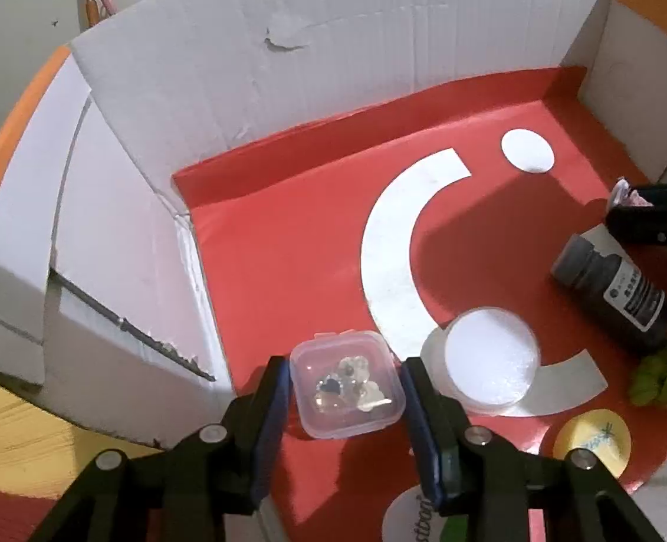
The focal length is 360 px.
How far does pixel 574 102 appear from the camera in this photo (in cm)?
18.4

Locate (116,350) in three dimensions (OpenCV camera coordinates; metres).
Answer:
(-0.055, 0.020, 0.078)

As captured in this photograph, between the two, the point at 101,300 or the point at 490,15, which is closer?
the point at 101,300

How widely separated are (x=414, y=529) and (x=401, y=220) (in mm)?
124

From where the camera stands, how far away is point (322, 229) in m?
0.160

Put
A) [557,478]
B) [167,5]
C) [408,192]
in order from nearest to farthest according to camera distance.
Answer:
[557,478] → [167,5] → [408,192]

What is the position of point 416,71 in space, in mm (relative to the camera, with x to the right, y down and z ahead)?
(39, -96, 151)

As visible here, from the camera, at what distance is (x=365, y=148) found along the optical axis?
0.176 metres

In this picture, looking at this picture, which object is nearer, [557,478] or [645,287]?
[557,478]

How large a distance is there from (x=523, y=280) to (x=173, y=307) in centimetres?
14.0

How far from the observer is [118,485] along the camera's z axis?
2.26 inches

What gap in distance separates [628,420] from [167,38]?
0.230 metres

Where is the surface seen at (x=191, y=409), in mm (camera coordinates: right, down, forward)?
(-47, 45, 107)

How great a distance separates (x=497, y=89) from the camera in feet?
0.561

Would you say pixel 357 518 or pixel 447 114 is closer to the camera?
pixel 357 518

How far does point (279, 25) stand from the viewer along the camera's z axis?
0.115 meters

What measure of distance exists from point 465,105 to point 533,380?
0.145 m

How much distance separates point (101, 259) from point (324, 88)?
115mm

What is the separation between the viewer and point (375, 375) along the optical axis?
0.112 meters

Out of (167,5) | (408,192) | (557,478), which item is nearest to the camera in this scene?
(557,478)

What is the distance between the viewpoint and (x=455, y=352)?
11.6 cm

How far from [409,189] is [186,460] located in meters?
0.144

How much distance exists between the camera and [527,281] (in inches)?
5.47
